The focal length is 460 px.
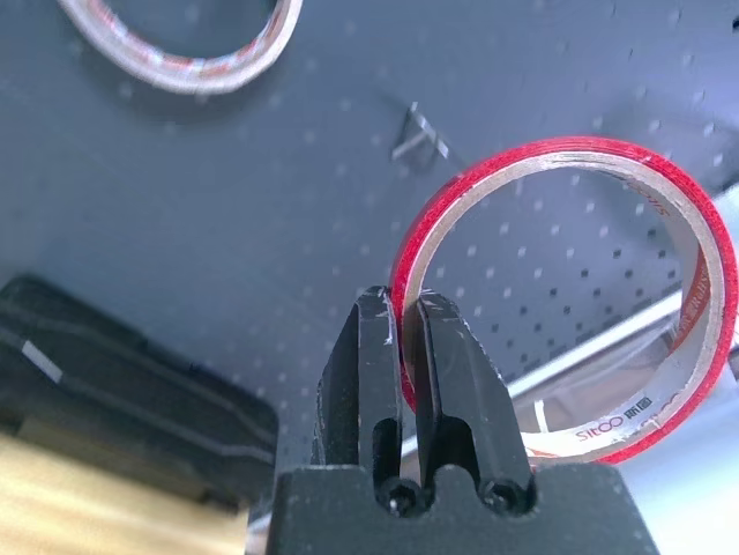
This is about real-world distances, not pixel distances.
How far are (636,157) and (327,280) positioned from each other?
21.0 centimetres

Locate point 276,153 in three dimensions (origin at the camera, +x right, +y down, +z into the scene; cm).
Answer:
(-4.6, -6.5, 24.1)

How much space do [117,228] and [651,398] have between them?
262 millimetres

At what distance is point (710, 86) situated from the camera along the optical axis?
245 mm

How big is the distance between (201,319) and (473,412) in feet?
0.840

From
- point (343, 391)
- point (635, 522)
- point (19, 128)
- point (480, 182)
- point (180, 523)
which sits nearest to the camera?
point (635, 522)

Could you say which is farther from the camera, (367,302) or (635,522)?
(367,302)

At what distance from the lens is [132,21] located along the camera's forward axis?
0.637 ft

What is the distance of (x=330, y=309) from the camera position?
31.0 cm

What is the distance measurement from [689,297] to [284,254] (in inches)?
8.18

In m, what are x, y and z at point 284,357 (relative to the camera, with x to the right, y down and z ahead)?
(-0.058, 0.060, 0.333)

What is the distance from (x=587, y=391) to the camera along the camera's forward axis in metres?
0.394

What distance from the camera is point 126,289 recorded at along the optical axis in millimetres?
281

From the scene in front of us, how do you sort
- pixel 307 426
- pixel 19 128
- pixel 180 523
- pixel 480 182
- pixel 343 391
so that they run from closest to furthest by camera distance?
pixel 343 391 < pixel 480 182 < pixel 19 128 < pixel 180 523 < pixel 307 426

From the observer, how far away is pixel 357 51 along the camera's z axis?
0.708ft

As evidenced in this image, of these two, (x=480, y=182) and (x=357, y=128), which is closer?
(x=480, y=182)

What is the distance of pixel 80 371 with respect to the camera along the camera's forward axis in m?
0.252

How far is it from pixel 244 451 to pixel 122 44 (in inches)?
9.77

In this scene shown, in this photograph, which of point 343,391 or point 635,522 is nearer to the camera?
point 635,522

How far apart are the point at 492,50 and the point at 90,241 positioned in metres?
0.239

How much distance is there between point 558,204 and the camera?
28.0 centimetres

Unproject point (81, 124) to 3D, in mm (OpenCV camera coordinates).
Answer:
(-138, -74, 221)

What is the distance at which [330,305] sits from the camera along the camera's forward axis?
1.011 ft
